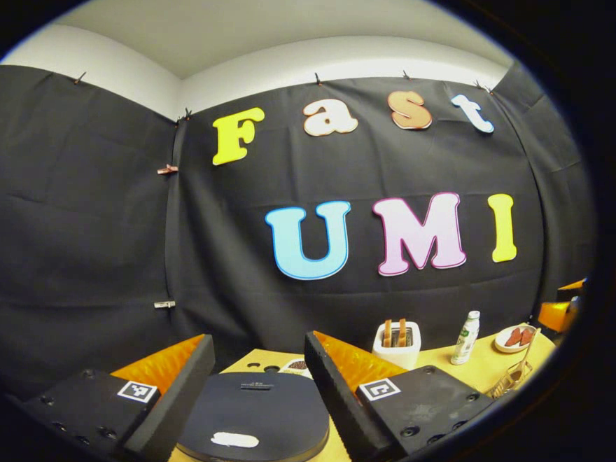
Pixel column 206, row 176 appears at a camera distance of 38.1 in.
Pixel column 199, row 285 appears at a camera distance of 35.0 in.
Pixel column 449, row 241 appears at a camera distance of 29.1 in.
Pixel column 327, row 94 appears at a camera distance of 36.5 in.
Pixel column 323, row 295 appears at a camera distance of 31.2 in.
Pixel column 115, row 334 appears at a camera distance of 21.3 in.
